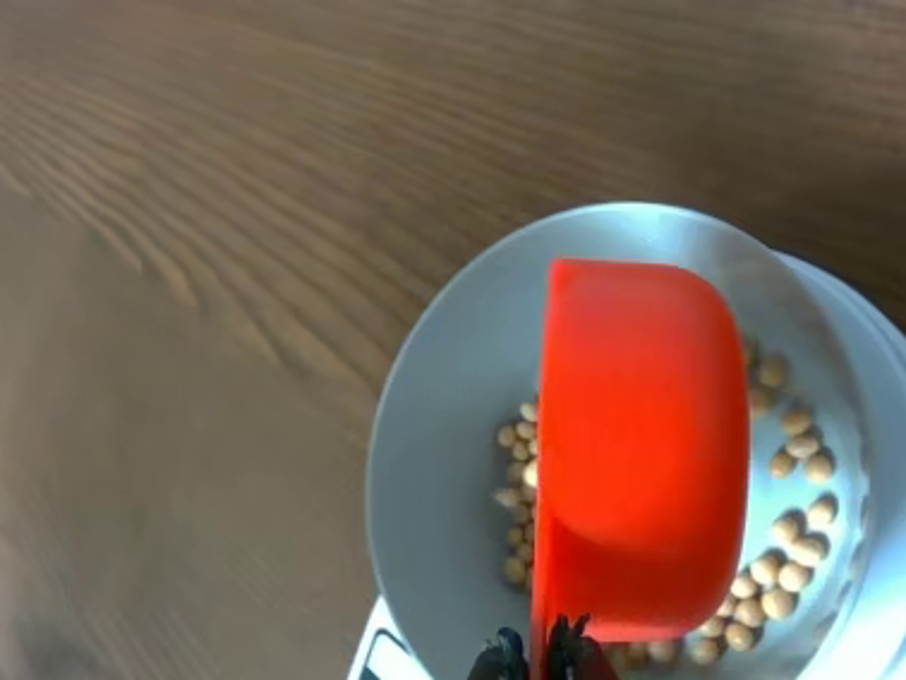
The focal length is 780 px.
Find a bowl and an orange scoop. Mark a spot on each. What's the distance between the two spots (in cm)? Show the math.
Bowl: pixel (463, 379), depth ≈ 20.8 cm
Orange scoop: pixel (645, 398), depth ≈ 10.4 cm
Offset across the image ≈ 3.3 cm
Depth offset = 20.8 - 10.4 = 10.4 cm
Straight-line distance = √(offset across the image² + depth offset²) = √(3.3² + 10.4²) = 10.9 cm
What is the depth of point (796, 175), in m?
0.235
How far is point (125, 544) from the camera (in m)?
0.399
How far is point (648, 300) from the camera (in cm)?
11.2
